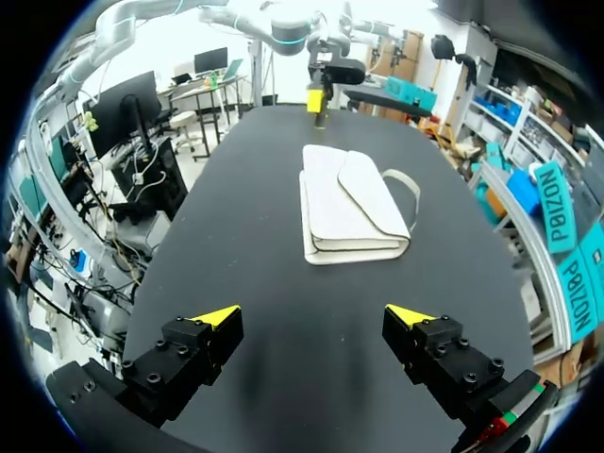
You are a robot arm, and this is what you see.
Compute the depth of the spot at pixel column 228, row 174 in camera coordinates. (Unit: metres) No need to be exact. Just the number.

0.36

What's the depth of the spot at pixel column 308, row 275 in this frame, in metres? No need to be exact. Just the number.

0.24

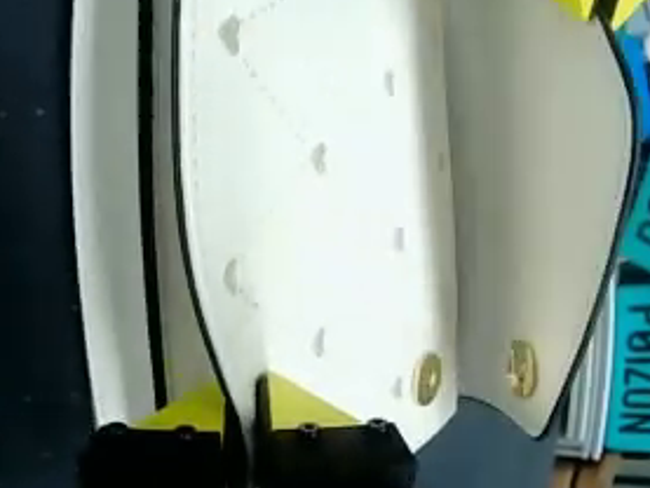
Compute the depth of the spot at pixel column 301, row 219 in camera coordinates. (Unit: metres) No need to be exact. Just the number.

0.12

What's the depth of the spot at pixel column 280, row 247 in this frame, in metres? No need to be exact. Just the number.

0.11

